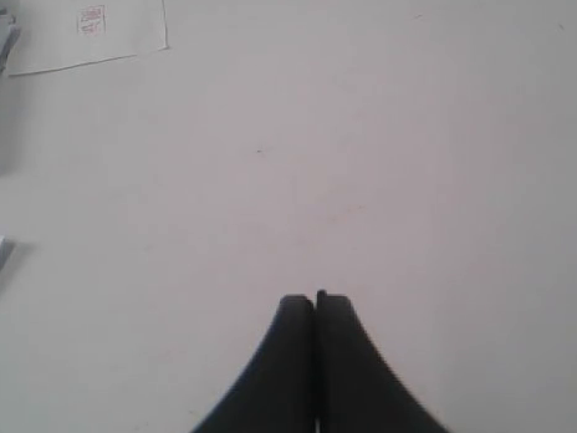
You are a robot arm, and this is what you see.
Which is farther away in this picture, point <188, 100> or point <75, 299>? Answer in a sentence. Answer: I think point <188, 100>.
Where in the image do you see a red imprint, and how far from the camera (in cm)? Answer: <91, 16>, 37.1 cm
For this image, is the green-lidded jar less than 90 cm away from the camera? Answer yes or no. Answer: I can't answer that: there isn't a green-lidded jar in the photo.
